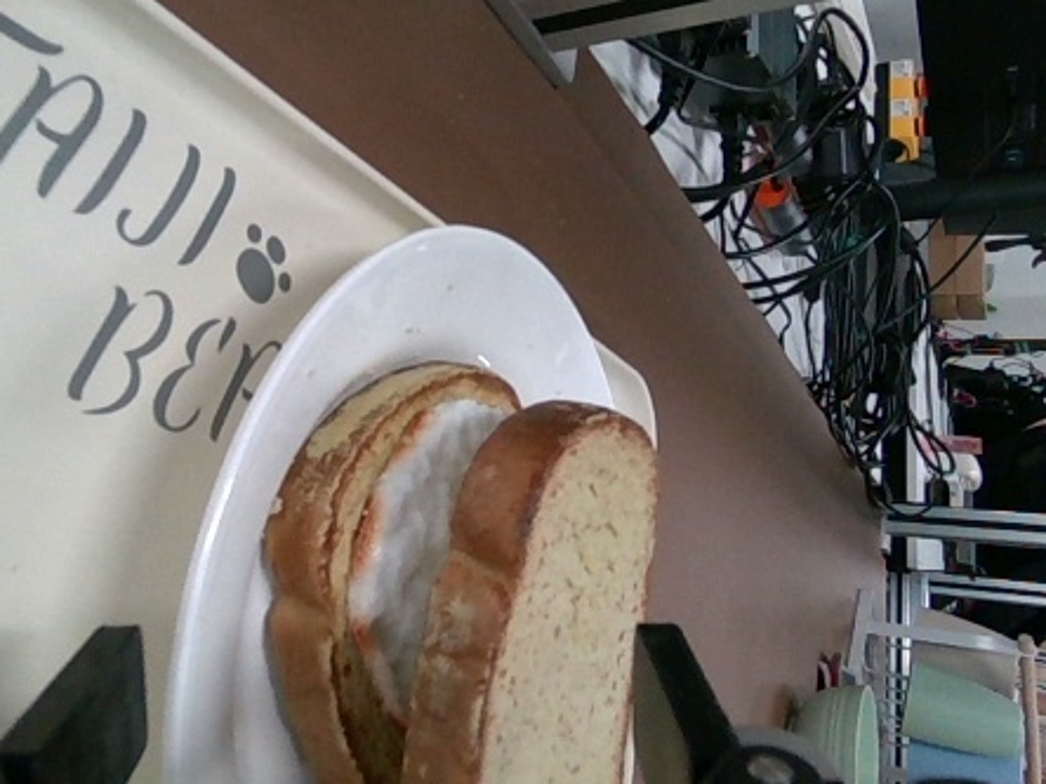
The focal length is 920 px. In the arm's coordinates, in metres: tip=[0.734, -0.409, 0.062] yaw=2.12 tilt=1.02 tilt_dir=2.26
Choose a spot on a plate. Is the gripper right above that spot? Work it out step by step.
Plate: pixel (453, 293)
Going straight down, the gripper lands at: (218, 613)
Gap right in the picture ≈ 0.089 m
Gap up in the picture ≈ 0.069 m
Picture right, in the arm's axes = (cos(yaw), sin(yaw)) = (cos(2.12), sin(2.12)) = (-0.522, 0.853)
Picture up, in the arm's axes = (-sin(yaw), cos(yaw)) = (-0.853, -0.522)
Move = gap right * picture right + gap up * picture up = 0.089 * (-0.522, 0.853) + 0.069 * (-0.853, -0.522) = (-0.105, 0.040) m
Target = tip + move = (0.734, -0.409) + (-0.105, 0.040) = (0.629, -0.369) m
Distance to move = sqrt((-0.105)^2 + 0.040^2) = 0.112 m
Lined up (within 0.02 m)? 0.112 >= 0.02, so no
